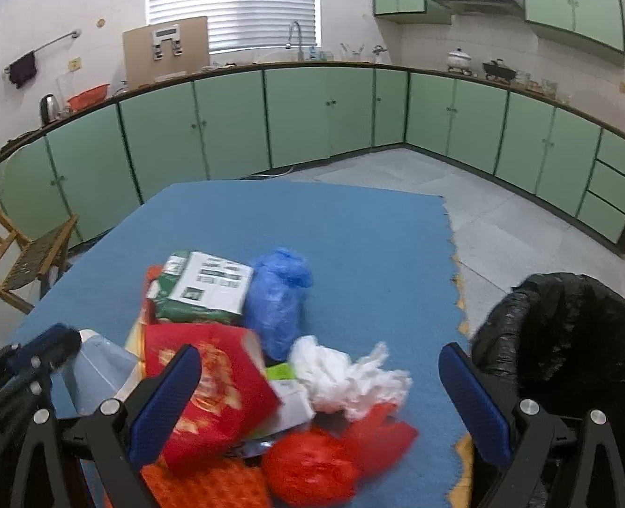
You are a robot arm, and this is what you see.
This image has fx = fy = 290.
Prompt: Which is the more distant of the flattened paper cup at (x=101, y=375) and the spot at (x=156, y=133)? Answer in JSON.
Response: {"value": "spot at (x=156, y=133)"}

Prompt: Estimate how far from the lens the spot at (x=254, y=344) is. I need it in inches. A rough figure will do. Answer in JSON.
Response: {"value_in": 6}

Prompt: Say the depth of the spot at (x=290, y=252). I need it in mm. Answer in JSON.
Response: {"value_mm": 239}

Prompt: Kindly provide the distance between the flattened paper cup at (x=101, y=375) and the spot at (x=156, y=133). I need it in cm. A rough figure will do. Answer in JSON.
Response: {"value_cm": 156}

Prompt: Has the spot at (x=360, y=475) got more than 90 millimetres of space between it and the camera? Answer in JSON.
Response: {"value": true}

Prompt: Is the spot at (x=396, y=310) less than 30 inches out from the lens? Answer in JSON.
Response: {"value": true}

